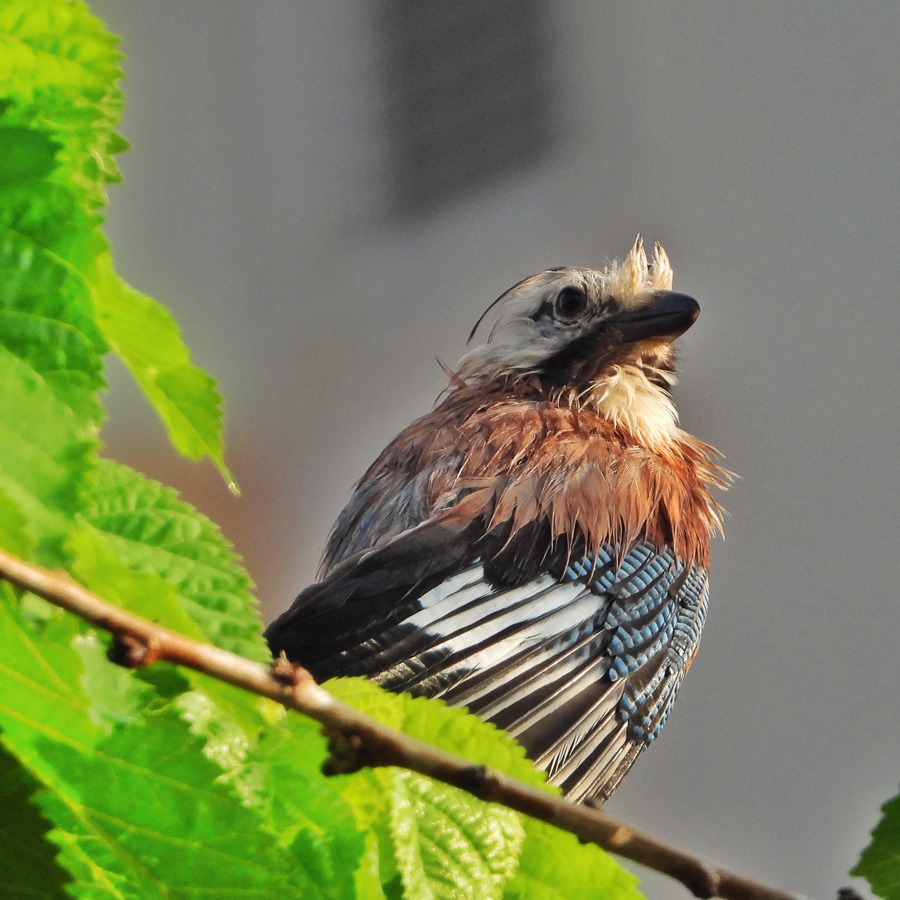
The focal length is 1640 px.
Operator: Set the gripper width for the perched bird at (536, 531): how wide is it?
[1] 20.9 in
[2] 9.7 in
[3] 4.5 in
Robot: 3
